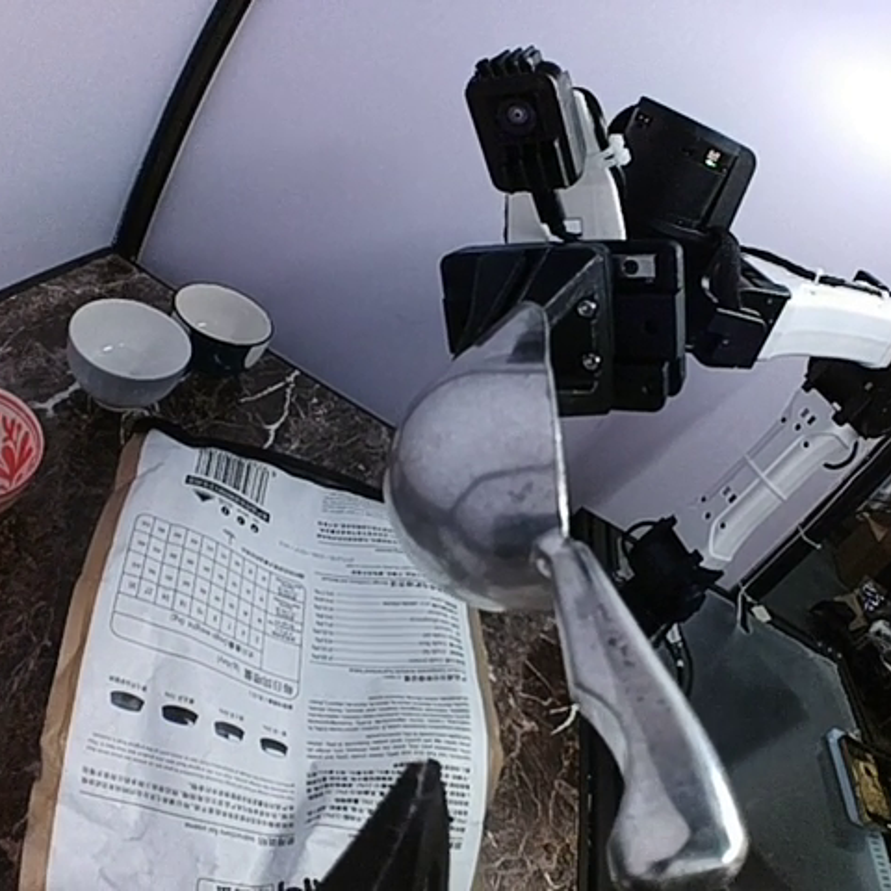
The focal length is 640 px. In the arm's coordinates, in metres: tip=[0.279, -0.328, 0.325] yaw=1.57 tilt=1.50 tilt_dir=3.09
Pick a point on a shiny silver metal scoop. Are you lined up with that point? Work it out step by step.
Shiny silver metal scoop: pixel (474, 474)
Going straight down, the gripper lands: below the image
Offset right in the image ≈ -0.028 m
Offset up in the image ≈ 0.044 m
Image right, in the arm's axes = (cos(yaw), sin(yaw)) = (cos(1.57), sin(1.57)) = (0.001, 1.000)
Image up, in the arm's axes = (-sin(yaw), cos(yaw)) = (-1.000, 0.001)
Move = offset right * image right + offset up * image up = -0.028 * (0.001, 1.000) + 0.044 * (-1.000, 0.001) = (-0.044, -0.028) m
Target = tip + move = (0.279, -0.328) + (-0.044, -0.028) = (0.235, -0.356) m
Distance to move = sqrt((-0.044)^2 + (-0.028)^2) = 0.052 m
Lined up (within 0.02 m)? 0.052 >= 0.02, so no
